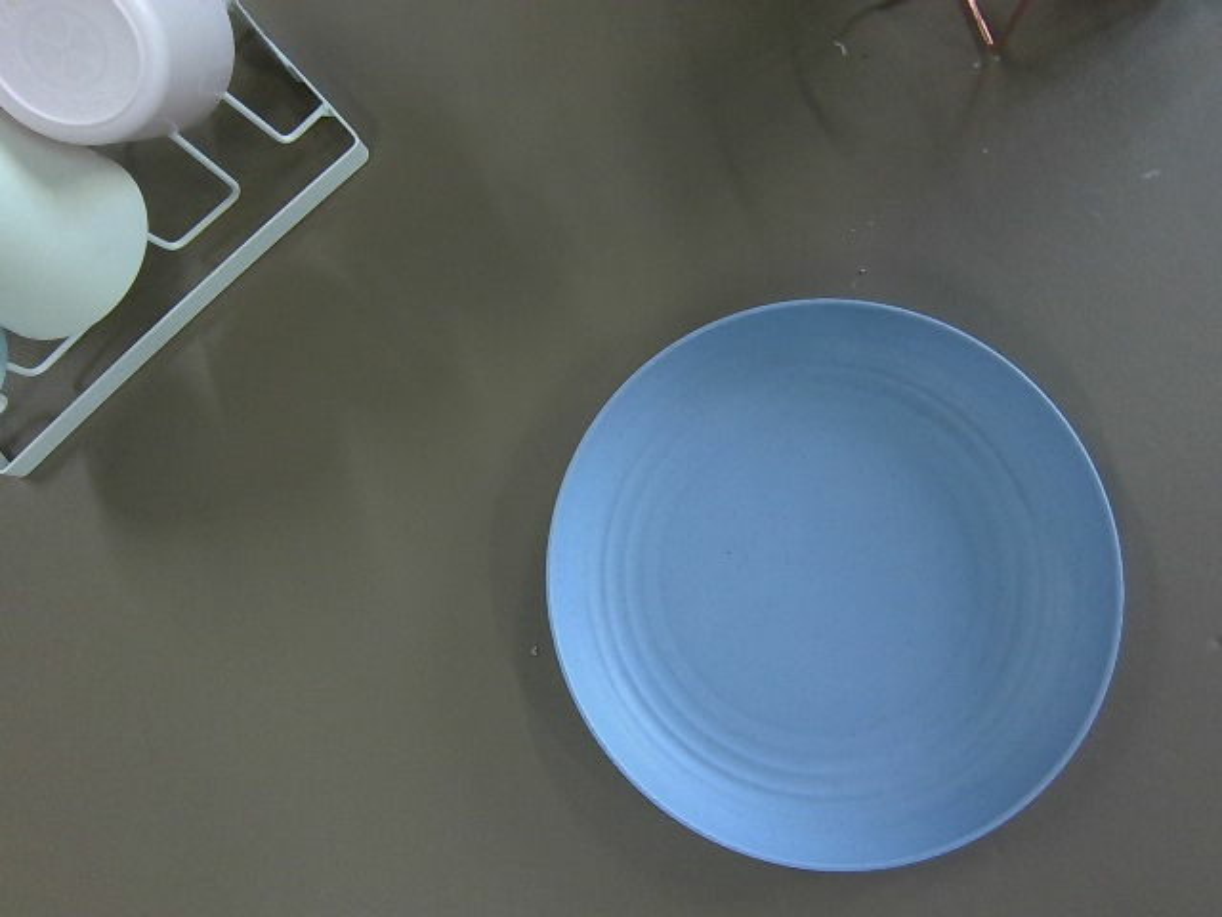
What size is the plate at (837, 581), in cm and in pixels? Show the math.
Physical size ≈ 22.8 cm
Edge pixels: (547, 584), (1123, 584)
Size in the image = 1123 - 547 = 576 px
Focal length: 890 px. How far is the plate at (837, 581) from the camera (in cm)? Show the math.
Distance = focal length × physical size / size in the image = 890 × 22.8 / 576 = 35.2 cm
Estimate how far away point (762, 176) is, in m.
0.406
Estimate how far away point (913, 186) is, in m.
0.399
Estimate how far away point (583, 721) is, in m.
0.383
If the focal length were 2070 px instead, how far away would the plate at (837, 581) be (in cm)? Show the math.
Distance = focal length × physical size / size in the image = 2070 × 22.8 / 576 = 81.9 cm
